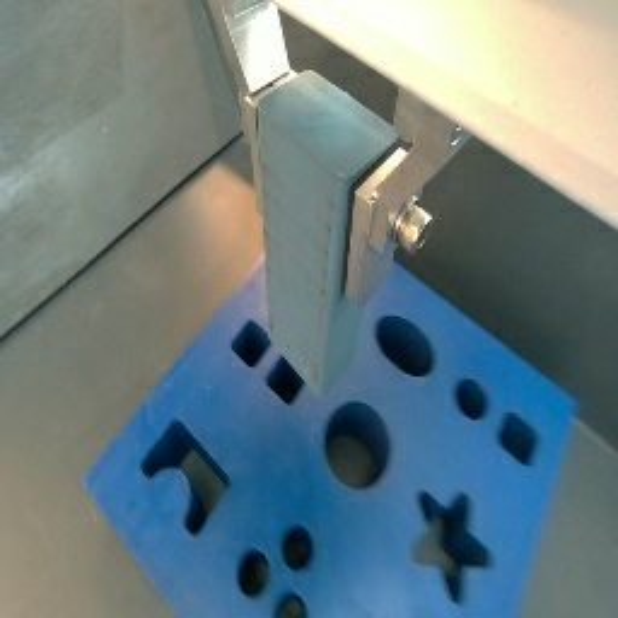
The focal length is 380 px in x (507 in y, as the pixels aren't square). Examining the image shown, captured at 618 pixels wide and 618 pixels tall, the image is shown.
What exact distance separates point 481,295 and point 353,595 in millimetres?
211

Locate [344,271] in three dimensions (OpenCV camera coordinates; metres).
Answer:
(0.016, -0.010, 0.140)

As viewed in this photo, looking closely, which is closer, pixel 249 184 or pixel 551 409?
pixel 551 409

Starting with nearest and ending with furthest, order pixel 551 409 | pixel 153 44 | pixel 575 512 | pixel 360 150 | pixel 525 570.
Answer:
pixel 360 150 < pixel 525 570 < pixel 551 409 < pixel 575 512 < pixel 153 44

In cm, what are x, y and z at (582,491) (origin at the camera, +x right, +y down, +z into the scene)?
(21.0, 10.2, 27.9)

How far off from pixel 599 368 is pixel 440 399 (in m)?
0.13

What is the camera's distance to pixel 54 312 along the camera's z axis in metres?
0.33

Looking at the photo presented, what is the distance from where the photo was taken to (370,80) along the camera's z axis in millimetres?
316

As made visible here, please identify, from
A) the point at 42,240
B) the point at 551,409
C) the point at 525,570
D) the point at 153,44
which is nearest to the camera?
the point at 525,570

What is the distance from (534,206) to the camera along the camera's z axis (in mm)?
271

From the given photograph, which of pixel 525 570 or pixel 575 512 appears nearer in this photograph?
pixel 525 570

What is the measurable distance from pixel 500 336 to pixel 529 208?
8.6 centimetres

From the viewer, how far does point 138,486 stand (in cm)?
22.5

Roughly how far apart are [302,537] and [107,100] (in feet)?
1.12

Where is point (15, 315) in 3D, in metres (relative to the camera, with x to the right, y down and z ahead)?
(-0.246, 0.004, 0.321)

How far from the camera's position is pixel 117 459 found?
231mm

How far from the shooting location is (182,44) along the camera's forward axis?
393 millimetres

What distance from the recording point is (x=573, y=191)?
0.228 ft

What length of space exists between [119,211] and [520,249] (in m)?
0.36

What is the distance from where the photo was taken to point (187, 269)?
35.5 centimetres

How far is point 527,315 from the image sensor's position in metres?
0.30

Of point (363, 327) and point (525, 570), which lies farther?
point (363, 327)

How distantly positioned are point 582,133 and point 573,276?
0.828ft
